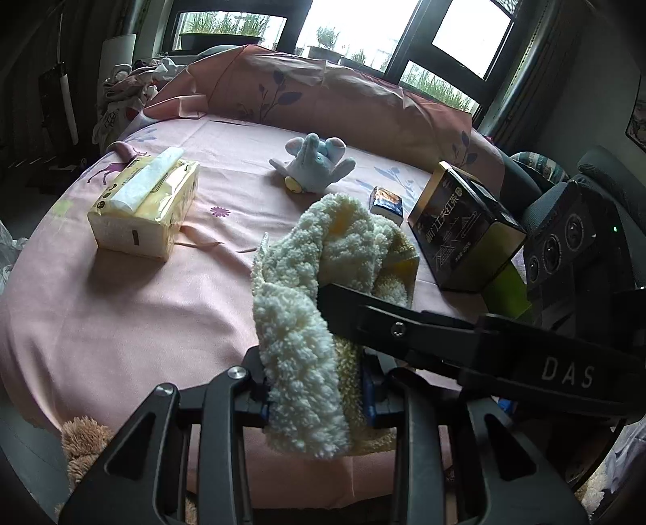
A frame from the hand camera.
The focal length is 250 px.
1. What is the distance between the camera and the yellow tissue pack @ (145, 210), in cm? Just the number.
16.9
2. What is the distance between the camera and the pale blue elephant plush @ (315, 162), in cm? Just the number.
31.6
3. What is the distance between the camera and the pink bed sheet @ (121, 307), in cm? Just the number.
15.3
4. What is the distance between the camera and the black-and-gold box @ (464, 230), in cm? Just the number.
26.2
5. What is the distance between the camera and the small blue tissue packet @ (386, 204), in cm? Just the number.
35.4
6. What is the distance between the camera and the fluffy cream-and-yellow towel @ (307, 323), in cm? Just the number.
7.8
